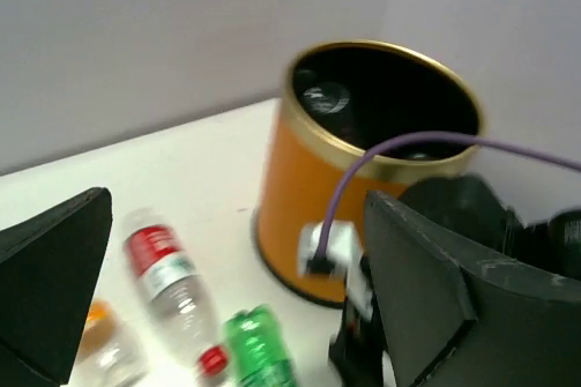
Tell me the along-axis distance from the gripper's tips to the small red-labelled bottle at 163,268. Approx. 5.8 inches.
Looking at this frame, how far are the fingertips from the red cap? 15.7 inches in a straight line.
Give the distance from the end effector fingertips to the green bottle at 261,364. Close to 15.4 inches.
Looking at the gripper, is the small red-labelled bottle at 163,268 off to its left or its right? Left, I think.
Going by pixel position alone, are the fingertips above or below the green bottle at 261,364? In the picture, the fingertips are above the green bottle at 261,364.
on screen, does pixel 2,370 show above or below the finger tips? Pixel 2,370 appears below the finger tips in the 2D image.
